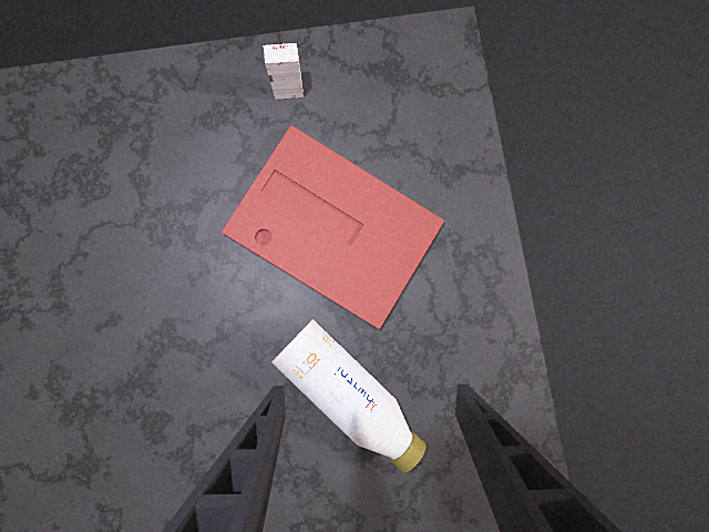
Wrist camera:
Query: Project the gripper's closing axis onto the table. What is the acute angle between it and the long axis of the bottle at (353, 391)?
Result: About 44°.
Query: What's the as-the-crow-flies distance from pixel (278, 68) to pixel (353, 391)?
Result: About 26.3 cm.
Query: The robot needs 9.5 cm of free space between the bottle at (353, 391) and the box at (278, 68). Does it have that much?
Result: Yes.
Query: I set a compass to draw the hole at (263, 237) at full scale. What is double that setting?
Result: About 1.5 cm.
